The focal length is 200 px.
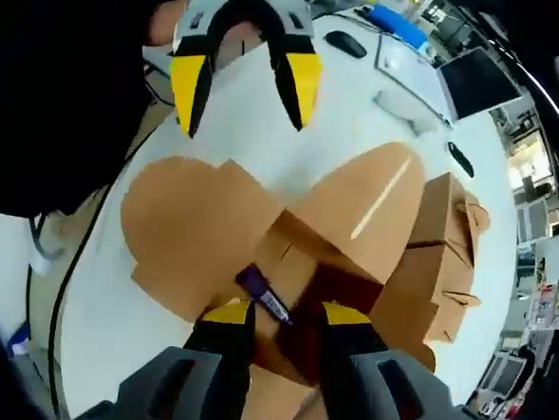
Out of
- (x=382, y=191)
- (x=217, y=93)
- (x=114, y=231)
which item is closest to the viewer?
(x=382, y=191)

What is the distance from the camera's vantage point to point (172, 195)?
4.05 inches

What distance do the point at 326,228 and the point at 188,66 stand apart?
0.129m

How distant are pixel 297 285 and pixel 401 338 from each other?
123 millimetres

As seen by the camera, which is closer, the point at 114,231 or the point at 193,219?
the point at 193,219

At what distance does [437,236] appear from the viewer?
0.167 m

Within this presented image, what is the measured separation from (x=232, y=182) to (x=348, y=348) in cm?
10.4

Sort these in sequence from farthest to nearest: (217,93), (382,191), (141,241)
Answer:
1. (217,93)
2. (382,191)
3. (141,241)

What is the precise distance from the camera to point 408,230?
4.76 inches

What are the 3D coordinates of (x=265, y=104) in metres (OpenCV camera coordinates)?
(-0.020, -0.142, 0.241)

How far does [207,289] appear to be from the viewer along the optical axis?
0.109m

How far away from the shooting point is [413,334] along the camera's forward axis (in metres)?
0.089

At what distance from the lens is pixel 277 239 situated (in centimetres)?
20.5

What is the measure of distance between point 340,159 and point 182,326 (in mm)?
271

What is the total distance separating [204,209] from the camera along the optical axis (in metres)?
0.110

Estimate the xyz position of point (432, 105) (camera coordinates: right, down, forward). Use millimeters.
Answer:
(368, -253, 329)

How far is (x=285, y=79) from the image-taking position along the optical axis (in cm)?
10.1

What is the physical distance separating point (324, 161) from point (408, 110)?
0.726 feet

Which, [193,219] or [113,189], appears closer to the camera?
[193,219]

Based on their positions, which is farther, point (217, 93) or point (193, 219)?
point (217, 93)

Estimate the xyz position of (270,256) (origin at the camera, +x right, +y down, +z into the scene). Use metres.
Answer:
(-0.010, 0.047, 0.200)

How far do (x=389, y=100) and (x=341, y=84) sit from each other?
3.65 inches

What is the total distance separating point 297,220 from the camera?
135 mm
